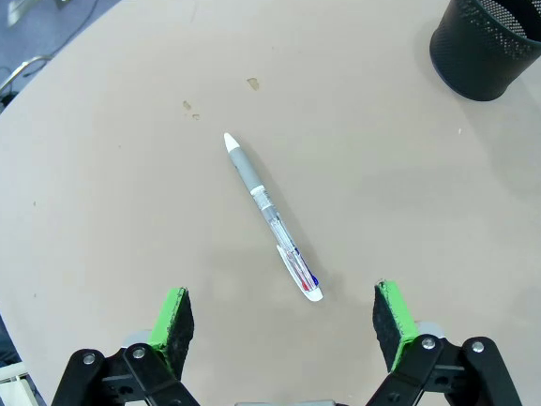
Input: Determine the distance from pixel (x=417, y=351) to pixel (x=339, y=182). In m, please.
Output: 0.167 meters.
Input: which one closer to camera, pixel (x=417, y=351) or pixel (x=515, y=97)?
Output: Pixel (x=417, y=351).
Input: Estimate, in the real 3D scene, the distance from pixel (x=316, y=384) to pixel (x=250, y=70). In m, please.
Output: 0.255 meters.
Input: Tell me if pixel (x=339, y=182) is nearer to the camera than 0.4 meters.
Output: Yep.
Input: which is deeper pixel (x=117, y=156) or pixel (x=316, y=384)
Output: Pixel (x=117, y=156).
